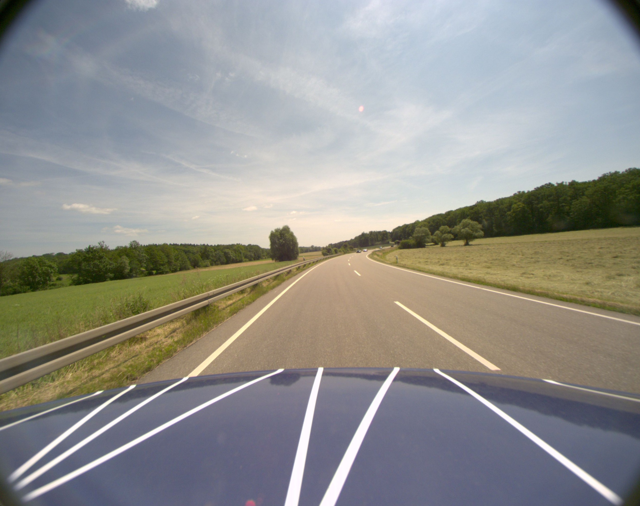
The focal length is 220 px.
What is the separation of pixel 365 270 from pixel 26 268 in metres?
101

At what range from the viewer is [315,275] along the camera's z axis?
53.4ft

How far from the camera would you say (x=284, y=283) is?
12.6 m

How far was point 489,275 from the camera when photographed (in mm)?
18344

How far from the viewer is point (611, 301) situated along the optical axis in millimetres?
8750

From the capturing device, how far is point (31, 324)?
10.5 m

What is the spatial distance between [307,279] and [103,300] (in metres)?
16.4

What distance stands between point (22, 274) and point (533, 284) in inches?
4362

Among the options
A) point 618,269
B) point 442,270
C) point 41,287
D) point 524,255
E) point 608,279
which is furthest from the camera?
point 41,287

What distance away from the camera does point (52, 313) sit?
13.1 metres

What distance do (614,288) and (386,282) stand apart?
10266 millimetres

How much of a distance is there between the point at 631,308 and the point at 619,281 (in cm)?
753

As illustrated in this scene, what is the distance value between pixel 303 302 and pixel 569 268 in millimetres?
23999

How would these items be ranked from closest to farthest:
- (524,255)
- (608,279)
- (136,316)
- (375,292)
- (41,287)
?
(136,316) → (375,292) → (608,279) → (524,255) → (41,287)

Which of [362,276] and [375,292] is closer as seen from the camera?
[375,292]

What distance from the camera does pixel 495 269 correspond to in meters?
21.2

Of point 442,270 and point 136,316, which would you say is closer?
point 136,316

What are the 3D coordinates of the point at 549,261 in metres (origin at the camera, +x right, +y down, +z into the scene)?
(24.38, 0.59, 24.00)

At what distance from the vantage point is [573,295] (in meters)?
10.1

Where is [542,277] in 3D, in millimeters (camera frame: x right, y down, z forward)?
(14711, 1456, 14947)

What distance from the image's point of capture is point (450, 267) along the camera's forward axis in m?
25.2

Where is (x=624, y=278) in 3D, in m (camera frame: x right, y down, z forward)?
(16.85, 1.28, 12.49)

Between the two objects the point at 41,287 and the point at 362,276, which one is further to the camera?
the point at 41,287
